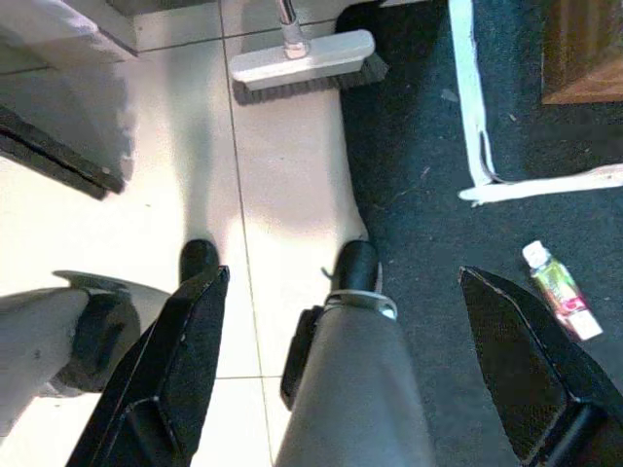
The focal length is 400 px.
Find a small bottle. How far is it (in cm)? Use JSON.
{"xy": [557, 284], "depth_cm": 56.9}
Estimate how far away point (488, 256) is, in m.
0.574
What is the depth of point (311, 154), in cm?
60.9
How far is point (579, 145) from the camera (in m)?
0.553
